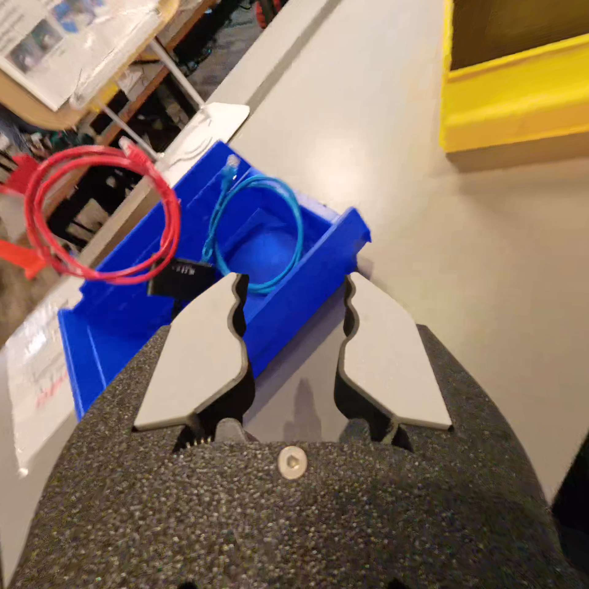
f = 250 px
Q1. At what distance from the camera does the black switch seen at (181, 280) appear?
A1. 305 millimeters

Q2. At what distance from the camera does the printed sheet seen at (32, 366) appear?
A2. 448 millimeters

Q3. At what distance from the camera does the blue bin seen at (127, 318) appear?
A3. 335 millimeters

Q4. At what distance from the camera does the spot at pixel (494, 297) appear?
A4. 215 millimeters

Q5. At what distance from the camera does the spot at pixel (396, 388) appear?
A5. 68 millimeters

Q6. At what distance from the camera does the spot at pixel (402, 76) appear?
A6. 363 millimeters

